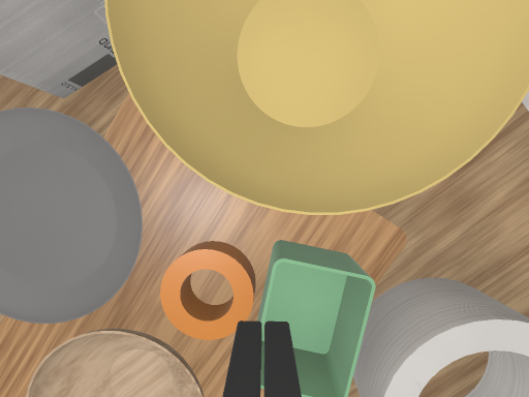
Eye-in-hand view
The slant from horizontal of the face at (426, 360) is 0°.
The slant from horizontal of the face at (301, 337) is 0°.
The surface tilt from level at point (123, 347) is 31°.
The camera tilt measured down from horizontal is 85°.
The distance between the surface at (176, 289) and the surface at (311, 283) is 8.4 centimetres.
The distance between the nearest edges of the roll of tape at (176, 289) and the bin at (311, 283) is 0.6 centimetres.
